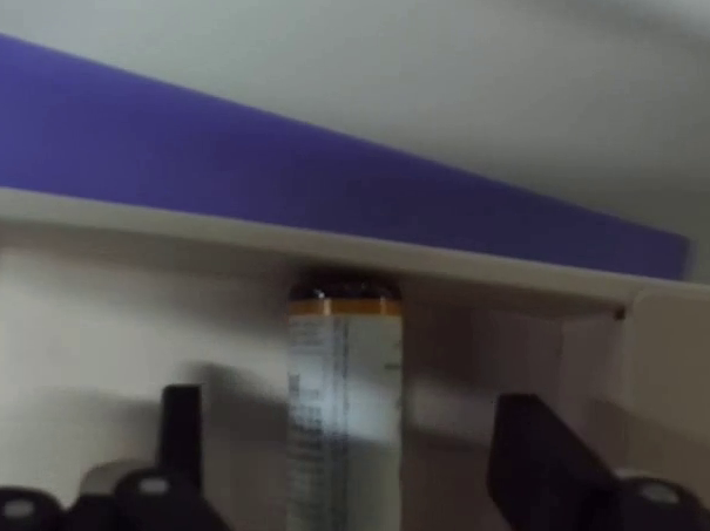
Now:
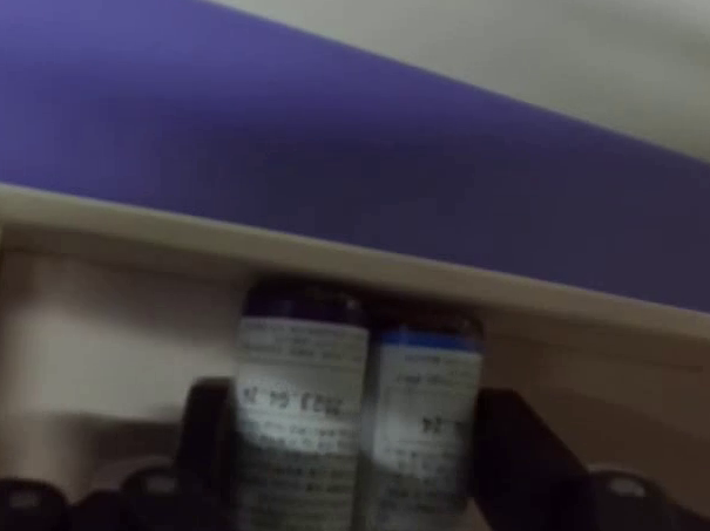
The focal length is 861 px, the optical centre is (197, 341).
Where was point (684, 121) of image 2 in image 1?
[248, 57]
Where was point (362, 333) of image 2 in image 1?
out of view
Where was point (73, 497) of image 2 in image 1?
on the gripper
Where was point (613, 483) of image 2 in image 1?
on the gripper
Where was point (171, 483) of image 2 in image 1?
on the gripper
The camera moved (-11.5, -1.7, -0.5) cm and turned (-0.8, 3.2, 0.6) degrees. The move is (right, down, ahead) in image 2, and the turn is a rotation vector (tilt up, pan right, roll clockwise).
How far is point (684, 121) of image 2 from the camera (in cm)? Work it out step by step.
Same point in image 1: (248, 57)
Lens distortion: small
Without the rotation = (248, 57) rotated by (0.8, -3.2, -0.6) degrees = (197, 44)
Parallax in x = 197 - 684 = -487 px
Pixels from centre = 197 - 197 = 0 px
Depth = (focal length * move right - pixels from centre * move ahead) / parallax = (861 * (-11.5) - 0 * (-0.5)) / (-487) = (-9901.5 - 0) / (-487) = -9901.5 / (-487) = 20.3 cm
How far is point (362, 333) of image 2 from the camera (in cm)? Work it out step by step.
Same point in image 1: out of view, so can't triangulate
Depth by eye: about 15.3 cm
